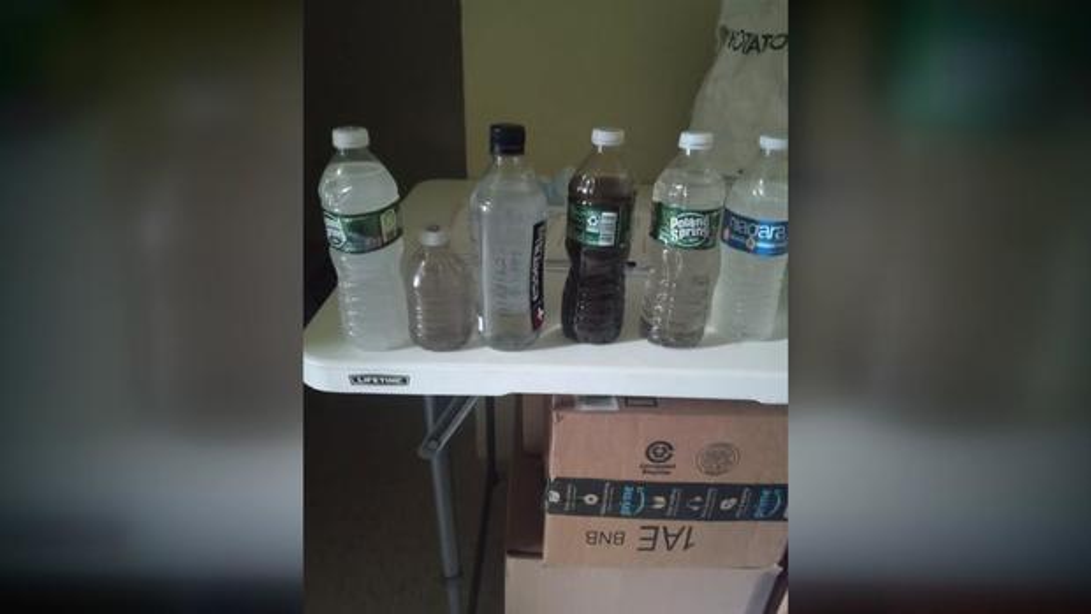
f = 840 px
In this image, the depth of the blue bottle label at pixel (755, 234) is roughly 77 centimeters.
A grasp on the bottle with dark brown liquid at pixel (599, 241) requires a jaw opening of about 6 centimeters.
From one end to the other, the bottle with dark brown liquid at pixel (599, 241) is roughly 21 centimeters.
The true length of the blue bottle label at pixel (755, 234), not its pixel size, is 6 centimeters.
